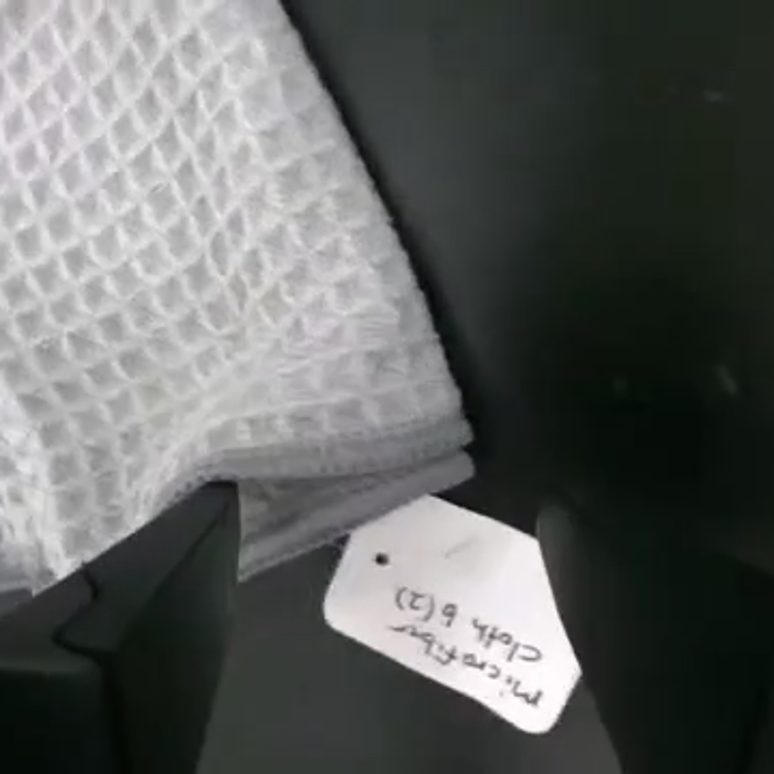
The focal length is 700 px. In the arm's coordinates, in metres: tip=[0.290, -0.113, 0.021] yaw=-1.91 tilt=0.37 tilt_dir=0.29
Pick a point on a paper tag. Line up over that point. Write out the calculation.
Paper tag: pixel (454, 609)
Spot straight below the gripper: (408, 493)
Offset right in the picture ≈ 0.008 m
Offset up in the picture ≈ -0.026 m
Picture right, in the arm's axes = (cos(yaw), sin(yaw)) = (cos(-1.91), sin(-1.91)) = (-0.333, -0.943)
Picture up, in the arm's axes = (-sin(yaw), cos(yaw)) = (0.943, -0.333)
Move = offset right × picture right + offset up × picture up = 0.008 × (-0.333, -0.943) + (-0.026) × (0.943, -0.333) = (-0.027, 0.001) m
Target = tip + move = (0.290, -0.113) + (-0.027, 0.001) = (0.263, -0.112) m
Distance to move = √((-0.027)² + 0.001²) = 0.027 m
Already lined up (within 0.02 m)? 0.027 ≥ 0.02, so no
